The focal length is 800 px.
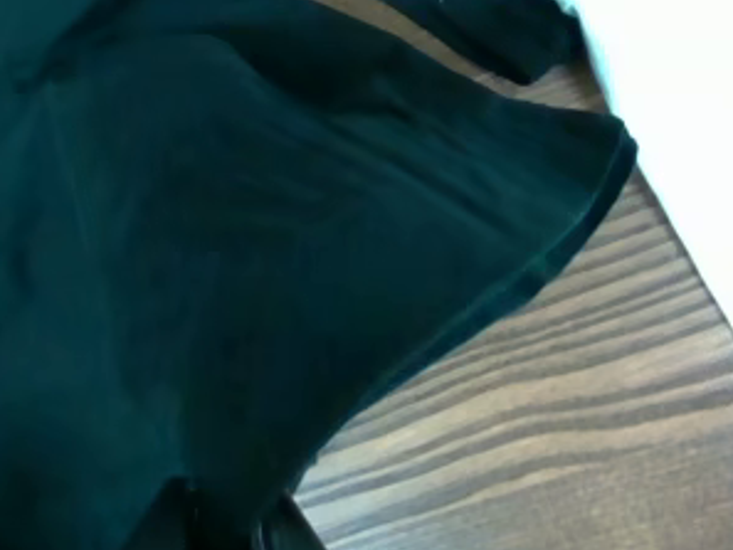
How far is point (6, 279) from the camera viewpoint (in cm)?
37.9

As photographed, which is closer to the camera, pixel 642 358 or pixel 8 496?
pixel 642 358

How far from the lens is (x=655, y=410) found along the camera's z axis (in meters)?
0.37

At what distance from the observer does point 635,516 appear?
38.0 cm

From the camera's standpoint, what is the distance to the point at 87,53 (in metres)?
0.35

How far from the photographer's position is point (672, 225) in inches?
13.71

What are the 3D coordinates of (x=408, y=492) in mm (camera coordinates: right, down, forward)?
(17, 100, 388)

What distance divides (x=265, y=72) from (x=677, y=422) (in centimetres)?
22.8

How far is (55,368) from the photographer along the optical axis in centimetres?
38.8

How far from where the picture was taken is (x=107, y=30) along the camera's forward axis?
1.137 ft

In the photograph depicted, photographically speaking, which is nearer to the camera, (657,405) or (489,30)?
(489,30)

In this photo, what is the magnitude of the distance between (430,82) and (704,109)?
10.3 centimetres

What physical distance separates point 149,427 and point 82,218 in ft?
0.36

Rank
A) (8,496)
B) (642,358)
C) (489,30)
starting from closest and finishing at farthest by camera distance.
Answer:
(489,30), (642,358), (8,496)

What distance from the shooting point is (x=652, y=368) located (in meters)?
0.36

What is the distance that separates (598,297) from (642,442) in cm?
6.7

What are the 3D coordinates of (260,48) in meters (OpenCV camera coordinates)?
(-0.046, -0.097, 0.335)

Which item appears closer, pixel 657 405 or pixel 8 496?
pixel 657 405

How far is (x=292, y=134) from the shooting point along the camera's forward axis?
337 mm

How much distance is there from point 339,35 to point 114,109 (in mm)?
106

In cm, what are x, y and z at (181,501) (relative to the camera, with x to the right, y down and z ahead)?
(-1.9, 2.3, 8.2)

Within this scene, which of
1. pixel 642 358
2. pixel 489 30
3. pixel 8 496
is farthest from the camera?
pixel 8 496
